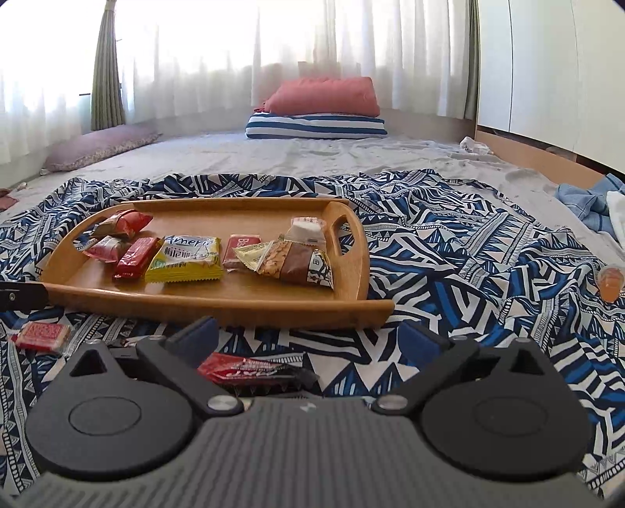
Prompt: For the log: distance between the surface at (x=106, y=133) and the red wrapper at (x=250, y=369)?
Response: 67.0 inches.

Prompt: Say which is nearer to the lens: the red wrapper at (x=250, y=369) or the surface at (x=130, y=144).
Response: The red wrapper at (x=250, y=369).

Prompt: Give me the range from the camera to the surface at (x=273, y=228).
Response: 14.6 inches.

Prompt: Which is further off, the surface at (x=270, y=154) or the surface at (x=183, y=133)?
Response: The surface at (x=183, y=133).

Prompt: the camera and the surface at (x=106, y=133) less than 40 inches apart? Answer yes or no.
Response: No.

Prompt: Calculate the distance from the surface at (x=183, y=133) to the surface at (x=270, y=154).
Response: 41.9 inches.

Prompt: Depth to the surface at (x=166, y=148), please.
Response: 44.6 inches.

